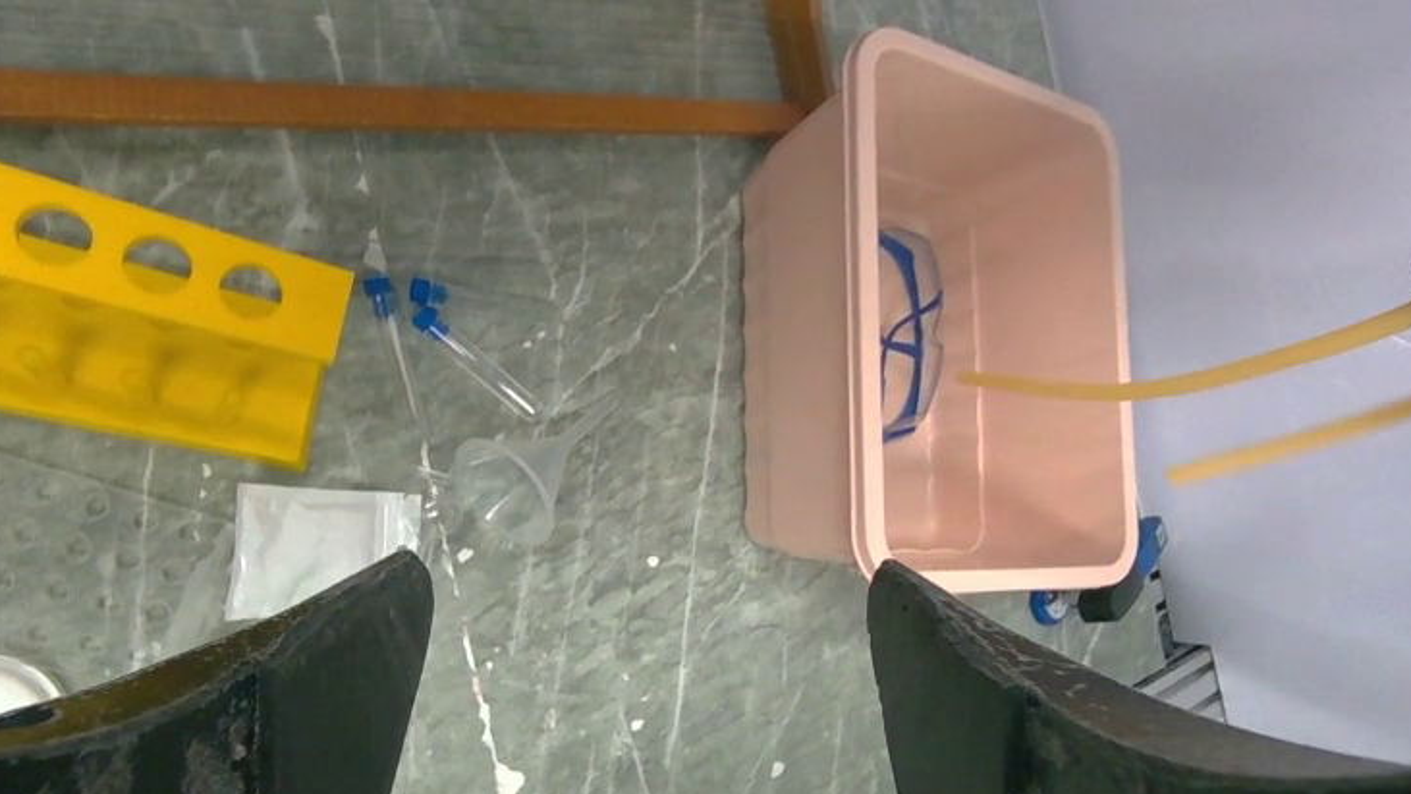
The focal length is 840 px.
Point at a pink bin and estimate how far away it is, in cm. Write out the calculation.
Pixel: (946, 153)
Edges: (745, 314), (1124, 307)
Size in the image = sqrt((1124 - 745)^2 + (314 - 307)^2) = 379 px
Real size ≈ 22.9 cm
Distance from the camera = focal length * real size / size in the image = 840 * 22.9 / 379 = 50.8 cm
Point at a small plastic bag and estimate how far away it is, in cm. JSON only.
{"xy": [311, 532], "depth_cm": 38.9}
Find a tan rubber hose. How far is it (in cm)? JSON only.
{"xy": [1346, 429], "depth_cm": 64.3}
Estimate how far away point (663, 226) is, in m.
0.519
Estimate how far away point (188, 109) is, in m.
0.373
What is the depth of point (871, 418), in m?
0.400
